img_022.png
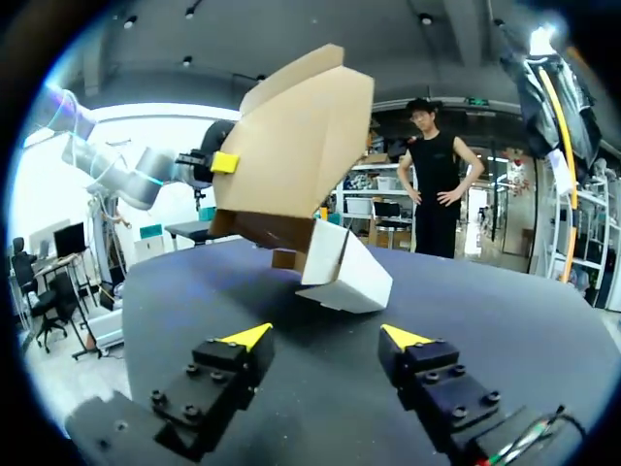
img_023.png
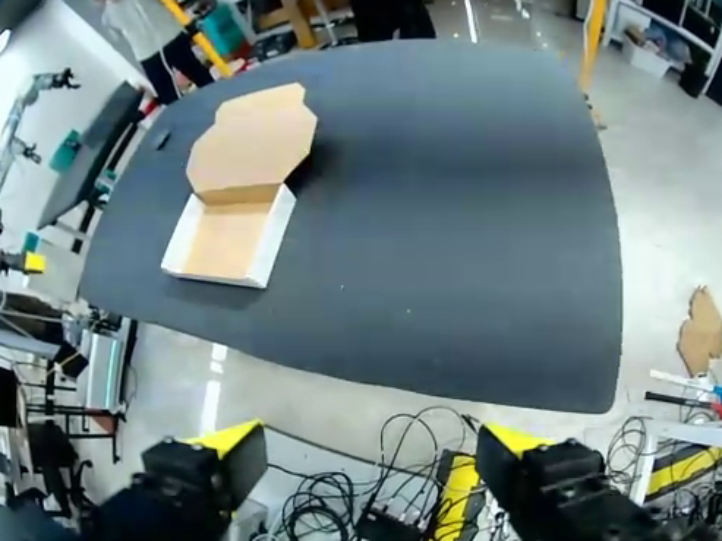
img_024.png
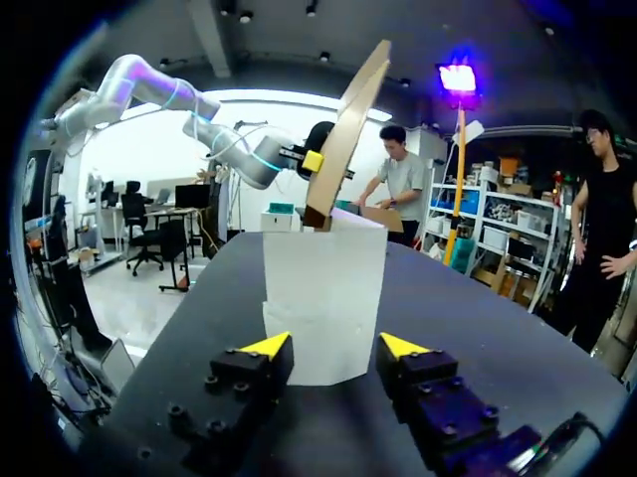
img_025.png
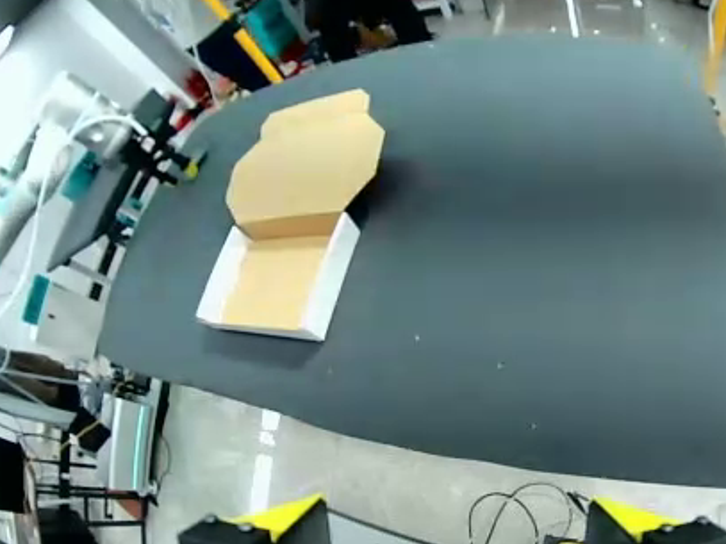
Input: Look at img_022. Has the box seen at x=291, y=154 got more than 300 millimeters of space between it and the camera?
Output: No.
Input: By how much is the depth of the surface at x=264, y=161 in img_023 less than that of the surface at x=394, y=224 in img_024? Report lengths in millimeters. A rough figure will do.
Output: 1127 millimeters.
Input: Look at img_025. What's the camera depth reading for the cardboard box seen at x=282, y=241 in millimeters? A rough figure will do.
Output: 516 millimeters.
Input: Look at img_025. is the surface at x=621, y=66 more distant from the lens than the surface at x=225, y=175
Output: No.
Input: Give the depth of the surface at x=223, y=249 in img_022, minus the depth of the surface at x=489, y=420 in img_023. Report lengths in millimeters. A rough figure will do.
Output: -243 millimeters.
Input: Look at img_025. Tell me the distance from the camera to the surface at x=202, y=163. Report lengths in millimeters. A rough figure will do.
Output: 816 millimeters.
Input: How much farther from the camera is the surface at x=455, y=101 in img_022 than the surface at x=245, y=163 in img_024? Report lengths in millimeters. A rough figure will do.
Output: 1394 millimeters.
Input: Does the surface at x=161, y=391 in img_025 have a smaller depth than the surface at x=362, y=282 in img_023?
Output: No.
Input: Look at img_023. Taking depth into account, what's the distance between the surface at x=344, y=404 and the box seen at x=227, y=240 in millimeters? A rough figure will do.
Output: 800 millimeters.
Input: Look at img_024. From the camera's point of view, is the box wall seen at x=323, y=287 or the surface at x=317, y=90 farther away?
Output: The surface at x=317, y=90.
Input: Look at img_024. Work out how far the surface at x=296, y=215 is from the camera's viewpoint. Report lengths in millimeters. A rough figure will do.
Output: 2972 millimeters.
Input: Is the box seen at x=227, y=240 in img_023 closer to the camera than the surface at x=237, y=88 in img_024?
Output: Yes.
